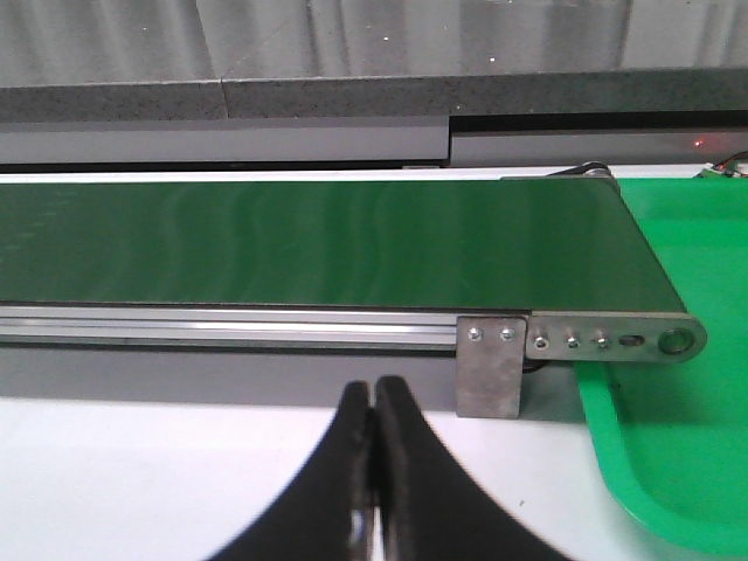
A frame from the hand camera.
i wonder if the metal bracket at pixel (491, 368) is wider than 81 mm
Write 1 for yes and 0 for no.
0

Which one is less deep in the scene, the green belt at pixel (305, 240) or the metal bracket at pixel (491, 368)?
The metal bracket, it seems.

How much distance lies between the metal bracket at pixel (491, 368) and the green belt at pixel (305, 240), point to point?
approx 136 mm

